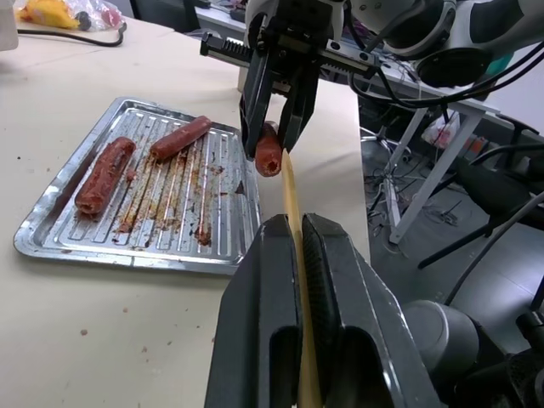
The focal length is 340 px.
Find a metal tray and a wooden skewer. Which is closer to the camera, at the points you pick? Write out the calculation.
Metal tray: at (188, 208), depth ≈ 24.4 cm
Wooden skewer: at (308, 382), depth ≈ 6.4 cm
Compare the depths: 6.4 < 24.4
Answer: wooden skewer
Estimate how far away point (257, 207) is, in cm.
26.4
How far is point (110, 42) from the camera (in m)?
0.549
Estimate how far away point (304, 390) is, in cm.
6.4
